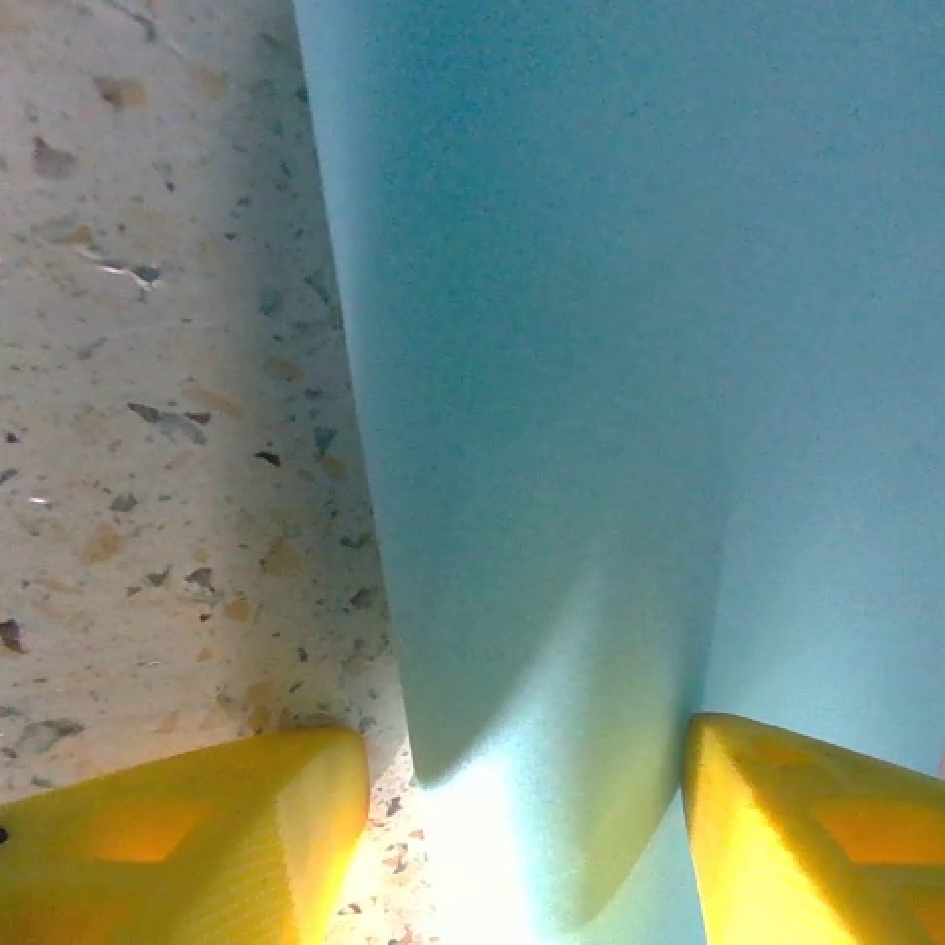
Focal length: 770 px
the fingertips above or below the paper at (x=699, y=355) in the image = below
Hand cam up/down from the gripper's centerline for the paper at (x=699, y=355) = up
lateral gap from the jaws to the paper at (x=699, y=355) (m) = 0.02 right
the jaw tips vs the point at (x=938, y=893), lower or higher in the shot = higher
